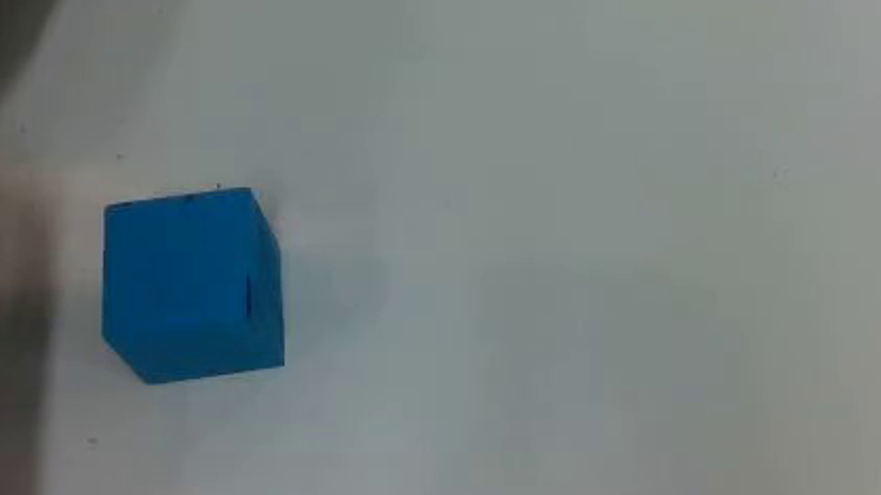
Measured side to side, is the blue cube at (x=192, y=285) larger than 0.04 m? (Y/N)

Y

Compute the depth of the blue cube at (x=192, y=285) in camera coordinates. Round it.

0.42 m

